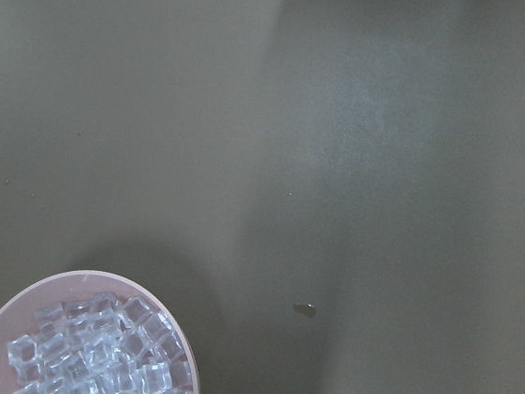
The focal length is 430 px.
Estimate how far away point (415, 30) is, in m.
0.472
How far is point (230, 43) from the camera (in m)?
0.513
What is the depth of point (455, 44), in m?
0.459
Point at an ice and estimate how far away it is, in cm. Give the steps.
Pixel: (22, 349)
Edges: (17, 338), (25, 361)
Size in pixels = sqrt((25 - 17)^2 + (361 - 338)^2) = 24 px
True size: about 2.2 cm
Distance from the camera = focal length * true size / size in pixels = 430 * 2.2 / 24 = 39.4 cm
